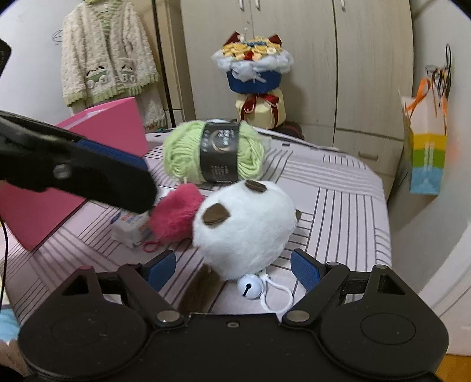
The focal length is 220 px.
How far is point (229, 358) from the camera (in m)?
0.041
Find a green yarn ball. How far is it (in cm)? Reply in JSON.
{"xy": [182, 143], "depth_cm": 24.1}
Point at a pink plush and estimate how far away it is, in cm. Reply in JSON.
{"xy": [170, 222], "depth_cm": 18.1}
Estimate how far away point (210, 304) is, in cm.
15.6
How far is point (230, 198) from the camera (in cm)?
15.7
